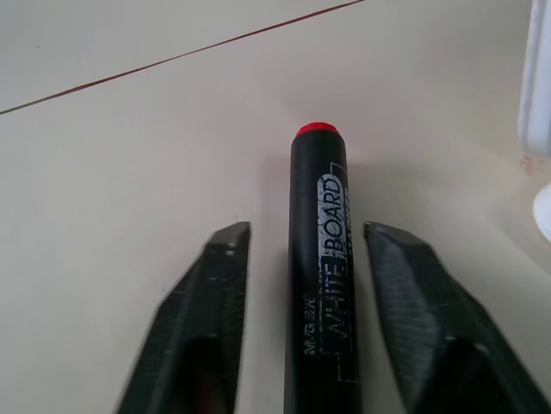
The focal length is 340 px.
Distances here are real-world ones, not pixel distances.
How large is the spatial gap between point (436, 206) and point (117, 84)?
0.146 meters

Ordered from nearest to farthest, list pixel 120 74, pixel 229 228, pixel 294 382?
pixel 294 382
pixel 229 228
pixel 120 74

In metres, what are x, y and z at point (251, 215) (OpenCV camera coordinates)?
(-0.008, 0.003, 0.118)

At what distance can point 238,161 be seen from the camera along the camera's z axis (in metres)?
0.130

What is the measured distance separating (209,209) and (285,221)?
2.7cm

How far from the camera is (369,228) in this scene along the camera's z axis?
0.339 ft

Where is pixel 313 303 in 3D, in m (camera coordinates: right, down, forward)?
(0.010, 0.025, 0.091)

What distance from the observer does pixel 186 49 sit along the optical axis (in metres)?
0.170

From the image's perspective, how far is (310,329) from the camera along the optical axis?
0.088 m

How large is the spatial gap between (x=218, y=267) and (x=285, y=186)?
0.174ft

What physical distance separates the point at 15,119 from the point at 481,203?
0.617 feet

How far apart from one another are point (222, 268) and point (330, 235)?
0.033 meters

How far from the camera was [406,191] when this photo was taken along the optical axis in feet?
0.408

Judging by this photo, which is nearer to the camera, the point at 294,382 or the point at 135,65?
the point at 294,382

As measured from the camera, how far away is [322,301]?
91 millimetres

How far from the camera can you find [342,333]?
0.285 ft

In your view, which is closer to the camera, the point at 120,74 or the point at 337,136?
the point at 337,136

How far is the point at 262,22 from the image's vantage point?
0.608 ft

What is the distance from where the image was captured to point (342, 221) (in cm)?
10.0

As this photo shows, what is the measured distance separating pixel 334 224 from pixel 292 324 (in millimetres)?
30

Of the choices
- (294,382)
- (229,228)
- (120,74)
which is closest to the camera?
(294,382)

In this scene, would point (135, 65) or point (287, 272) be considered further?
point (135, 65)

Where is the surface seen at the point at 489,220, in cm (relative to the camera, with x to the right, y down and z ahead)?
(7.5, 0.4, 11.7)
